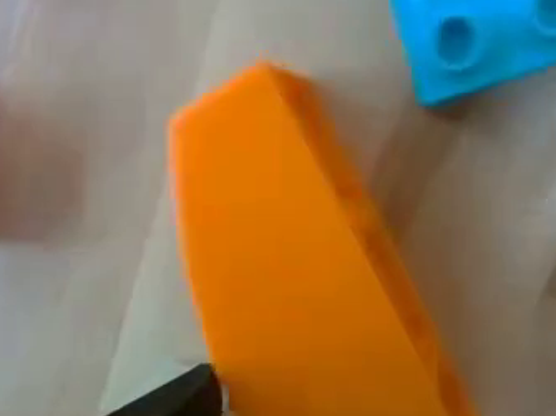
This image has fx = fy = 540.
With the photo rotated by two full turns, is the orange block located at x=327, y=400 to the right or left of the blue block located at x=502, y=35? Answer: left
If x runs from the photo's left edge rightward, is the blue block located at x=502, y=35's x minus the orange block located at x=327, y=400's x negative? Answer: no
